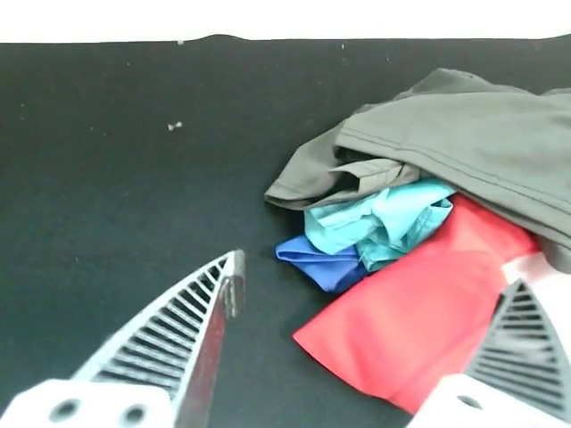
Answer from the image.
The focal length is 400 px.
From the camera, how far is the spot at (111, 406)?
About 7.2 cm
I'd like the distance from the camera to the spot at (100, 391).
About 7.4 cm
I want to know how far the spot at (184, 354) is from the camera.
About 9.0 cm
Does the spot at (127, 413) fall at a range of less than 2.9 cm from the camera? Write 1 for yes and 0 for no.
0
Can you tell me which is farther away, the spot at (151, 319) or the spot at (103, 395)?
The spot at (151, 319)
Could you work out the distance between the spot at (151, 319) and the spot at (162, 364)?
About 1.4 cm
